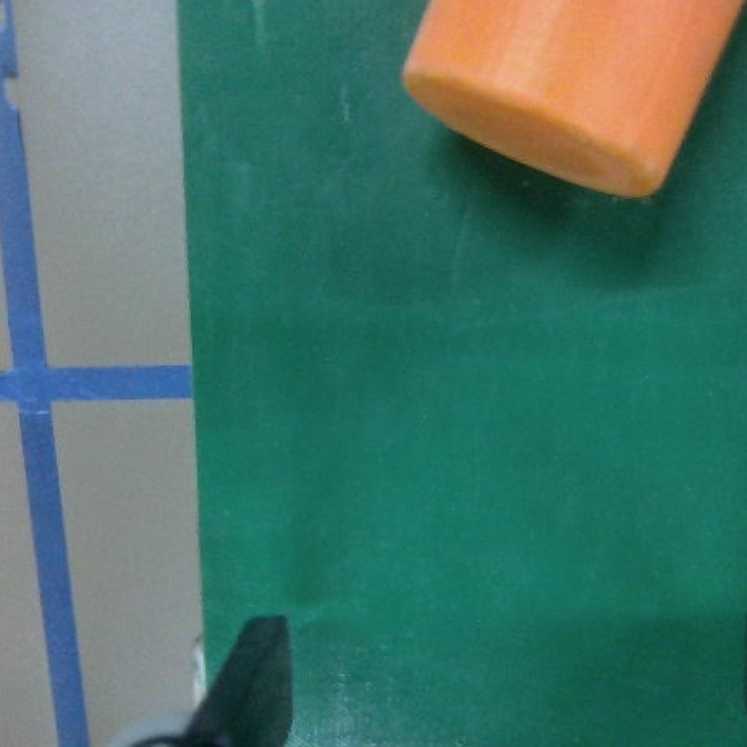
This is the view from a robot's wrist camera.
fingertips to the orange cylinder at column 582, row 62 under 30 centimetres? Reply YES or NO.
YES
